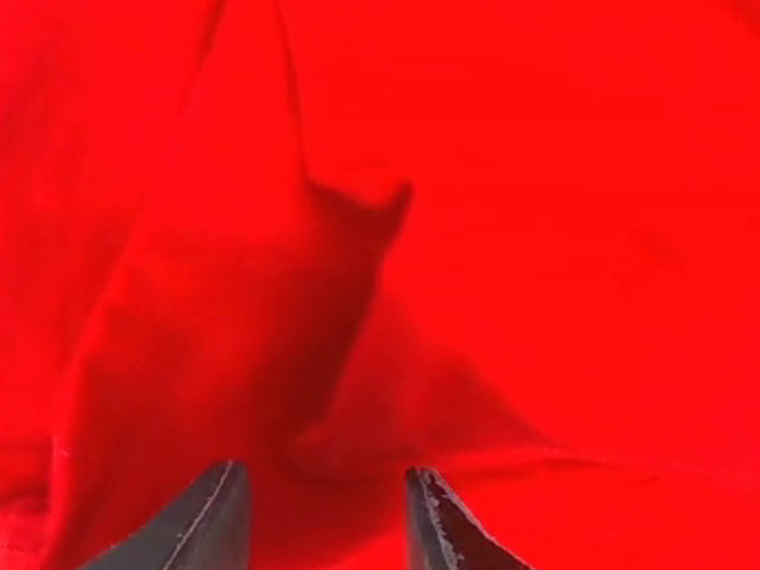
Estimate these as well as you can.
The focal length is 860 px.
Advance the TCP 80 mm along its approach direction: would it remain short of the red cloth near <586, 157>? Return JSON.
Answer:
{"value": false}
To get my fingers lined up with the red cloth near <586, 157>, which way and how far do I move sideways, in mm? Return JSON. Use signs: + is right.
Answer:
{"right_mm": 48}
